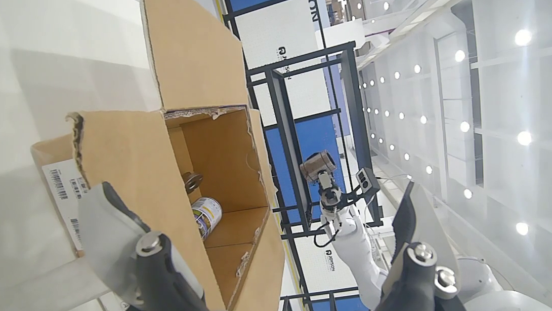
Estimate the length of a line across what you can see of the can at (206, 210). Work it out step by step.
Real size ~ 6.5 cm
Edge pixels: (202, 197), (213, 228)
Size in pixels = sqrt((213 - 202)**2 + (228 - 197)**2) = 33 px
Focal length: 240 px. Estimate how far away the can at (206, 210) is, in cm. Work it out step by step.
Depth = focal length * real size / size in pixels = 240 * 6.5 / 33 = 47.3 cm
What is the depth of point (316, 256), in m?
3.240
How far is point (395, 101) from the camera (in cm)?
627.5
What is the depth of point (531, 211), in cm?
377.6
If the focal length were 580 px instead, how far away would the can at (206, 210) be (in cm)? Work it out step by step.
Depth = focal length * real size / size in pixels = 580 * 6.5 / 33 = 114.2 cm
